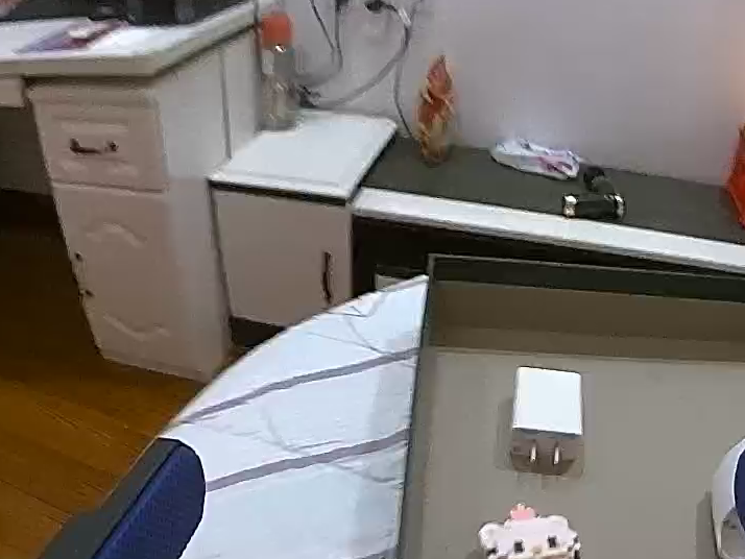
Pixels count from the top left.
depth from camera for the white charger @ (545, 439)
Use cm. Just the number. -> 33.5
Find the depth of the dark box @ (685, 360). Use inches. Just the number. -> 16.6
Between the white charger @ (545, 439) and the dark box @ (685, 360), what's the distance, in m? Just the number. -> 0.142
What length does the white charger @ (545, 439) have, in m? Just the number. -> 0.059
